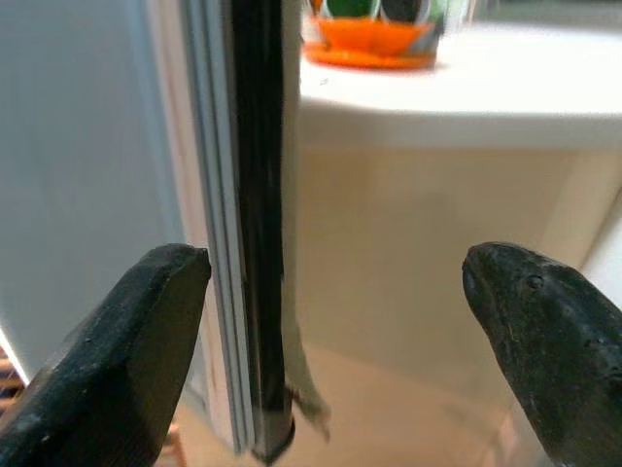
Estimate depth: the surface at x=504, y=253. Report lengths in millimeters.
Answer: The camera is 86 millimeters from the surface at x=504, y=253.
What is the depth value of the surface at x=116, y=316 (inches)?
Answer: Looks like 2.5 inches.
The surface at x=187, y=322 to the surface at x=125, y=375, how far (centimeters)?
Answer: approx 2.6 centimeters
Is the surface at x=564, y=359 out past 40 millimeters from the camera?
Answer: yep
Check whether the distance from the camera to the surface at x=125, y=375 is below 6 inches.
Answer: yep
